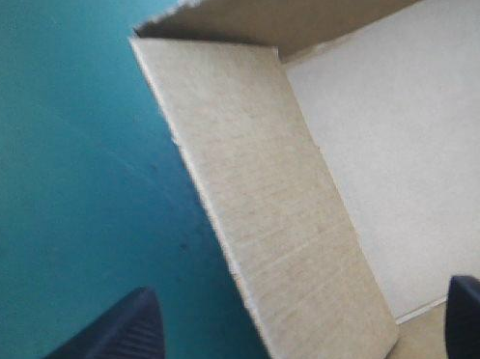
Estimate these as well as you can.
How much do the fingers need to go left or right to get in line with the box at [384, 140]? Right 5.4 centimetres.
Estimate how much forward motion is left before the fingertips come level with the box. 19.0 centimetres.
